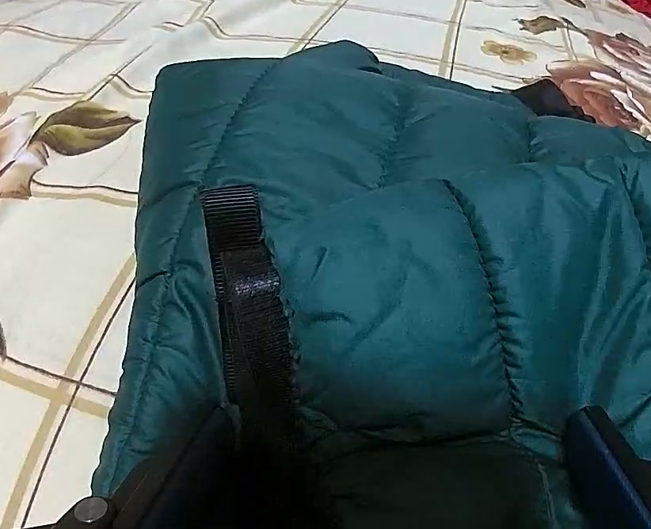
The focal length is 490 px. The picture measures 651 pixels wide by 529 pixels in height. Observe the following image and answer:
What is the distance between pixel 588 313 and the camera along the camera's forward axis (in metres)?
0.11

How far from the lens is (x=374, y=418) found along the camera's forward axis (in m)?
0.11

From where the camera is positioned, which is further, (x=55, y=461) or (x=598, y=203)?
(x=55, y=461)

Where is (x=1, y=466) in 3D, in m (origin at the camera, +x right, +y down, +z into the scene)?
(-0.116, 0.066, 0.132)

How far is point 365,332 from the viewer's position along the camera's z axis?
0.10 meters

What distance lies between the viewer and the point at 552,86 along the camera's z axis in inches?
9.60

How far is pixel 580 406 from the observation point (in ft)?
0.35

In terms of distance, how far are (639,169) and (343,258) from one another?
0.288 ft

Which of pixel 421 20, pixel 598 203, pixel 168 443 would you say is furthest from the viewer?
pixel 421 20

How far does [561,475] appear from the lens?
0.323ft

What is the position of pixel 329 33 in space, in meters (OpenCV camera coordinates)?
(-0.002, -0.182, 0.355)

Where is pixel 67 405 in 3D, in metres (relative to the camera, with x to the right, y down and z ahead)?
(-0.093, 0.047, 0.150)

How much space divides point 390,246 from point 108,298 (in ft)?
0.41

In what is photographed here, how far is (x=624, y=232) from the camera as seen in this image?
11.3cm

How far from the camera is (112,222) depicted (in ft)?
0.69

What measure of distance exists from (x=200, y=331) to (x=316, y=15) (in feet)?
1.17

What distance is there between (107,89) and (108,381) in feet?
0.71

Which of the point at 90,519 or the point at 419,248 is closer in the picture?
the point at 90,519

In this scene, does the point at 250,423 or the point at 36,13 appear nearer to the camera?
the point at 250,423

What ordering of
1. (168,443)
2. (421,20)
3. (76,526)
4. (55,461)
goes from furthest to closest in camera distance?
(421,20) → (55,461) → (168,443) → (76,526)

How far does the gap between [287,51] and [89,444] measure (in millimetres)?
288

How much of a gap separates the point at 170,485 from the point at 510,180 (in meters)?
0.10

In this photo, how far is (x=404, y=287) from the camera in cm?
10.7
